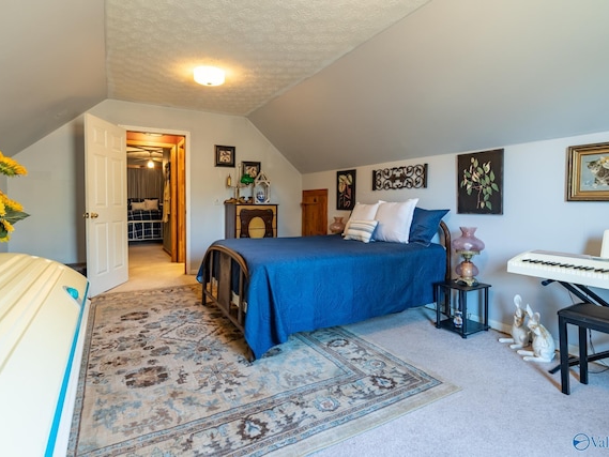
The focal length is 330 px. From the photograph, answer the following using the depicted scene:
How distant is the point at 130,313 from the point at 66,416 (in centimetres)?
269

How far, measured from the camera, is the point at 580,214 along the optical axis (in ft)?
8.33

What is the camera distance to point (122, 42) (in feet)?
9.28

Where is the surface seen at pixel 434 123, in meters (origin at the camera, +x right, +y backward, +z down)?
(1.25, -3.25, -1.01)

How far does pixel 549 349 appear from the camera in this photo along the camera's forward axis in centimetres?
241

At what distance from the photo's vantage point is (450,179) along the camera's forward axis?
3.50m

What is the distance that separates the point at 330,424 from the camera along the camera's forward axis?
1683 mm

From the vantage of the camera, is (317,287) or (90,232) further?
(90,232)

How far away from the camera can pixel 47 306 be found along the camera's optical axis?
1029 millimetres

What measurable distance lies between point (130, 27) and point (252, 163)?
2933 millimetres

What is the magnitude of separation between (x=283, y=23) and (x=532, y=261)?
8.24 feet

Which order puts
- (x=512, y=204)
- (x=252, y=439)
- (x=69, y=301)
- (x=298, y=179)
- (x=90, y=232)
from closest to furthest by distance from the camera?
(x=69, y=301) < (x=252, y=439) < (x=512, y=204) < (x=90, y=232) < (x=298, y=179)

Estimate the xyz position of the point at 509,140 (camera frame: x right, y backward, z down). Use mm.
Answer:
(1774, -2928, -759)

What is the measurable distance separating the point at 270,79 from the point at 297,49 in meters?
0.80

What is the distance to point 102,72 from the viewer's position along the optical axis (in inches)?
133

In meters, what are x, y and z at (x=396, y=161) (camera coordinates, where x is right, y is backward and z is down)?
(1.12, -4.09, -0.82)

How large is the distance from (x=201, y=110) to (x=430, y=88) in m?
3.40

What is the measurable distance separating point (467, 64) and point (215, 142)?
370 centimetres

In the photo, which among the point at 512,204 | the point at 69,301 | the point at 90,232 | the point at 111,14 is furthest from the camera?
the point at 90,232

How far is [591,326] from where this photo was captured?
188cm

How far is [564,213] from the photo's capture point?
2.62 m

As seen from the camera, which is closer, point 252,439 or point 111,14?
point 252,439

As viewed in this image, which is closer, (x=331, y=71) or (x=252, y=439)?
(x=252, y=439)
